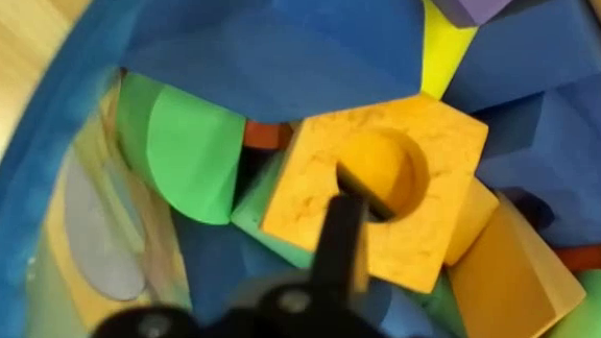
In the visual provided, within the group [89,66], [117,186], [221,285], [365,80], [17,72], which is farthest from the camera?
[17,72]

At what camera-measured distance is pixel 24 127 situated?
151mm

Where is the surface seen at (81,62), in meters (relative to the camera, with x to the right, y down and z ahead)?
(-0.038, -0.019, 0.144)

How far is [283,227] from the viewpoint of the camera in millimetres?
300

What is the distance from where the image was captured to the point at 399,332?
0.298 metres

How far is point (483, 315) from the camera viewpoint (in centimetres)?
29.9

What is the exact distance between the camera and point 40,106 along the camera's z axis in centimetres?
14.9

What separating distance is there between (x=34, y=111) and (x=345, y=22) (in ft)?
0.359

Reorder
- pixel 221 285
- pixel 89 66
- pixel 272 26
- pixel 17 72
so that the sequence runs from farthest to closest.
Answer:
pixel 17 72, pixel 221 285, pixel 272 26, pixel 89 66

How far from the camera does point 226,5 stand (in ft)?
0.738

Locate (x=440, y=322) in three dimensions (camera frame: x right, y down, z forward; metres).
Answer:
(0.059, 0.065, 0.317)

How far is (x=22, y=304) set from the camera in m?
0.168

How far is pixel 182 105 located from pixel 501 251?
0.141 m

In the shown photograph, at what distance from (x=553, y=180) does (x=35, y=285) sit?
21.2 cm

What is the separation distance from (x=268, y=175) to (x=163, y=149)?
0.041 metres

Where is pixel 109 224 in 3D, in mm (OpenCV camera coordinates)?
(-55, 16, 242)

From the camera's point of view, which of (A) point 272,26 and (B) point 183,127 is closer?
(A) point 272,26

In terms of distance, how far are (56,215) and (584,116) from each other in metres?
0.224

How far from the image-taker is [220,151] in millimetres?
320

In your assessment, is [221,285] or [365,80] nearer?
[365,80]

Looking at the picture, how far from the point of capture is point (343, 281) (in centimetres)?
12.5

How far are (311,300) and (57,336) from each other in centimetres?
9.9

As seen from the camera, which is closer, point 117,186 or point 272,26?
point 272,26
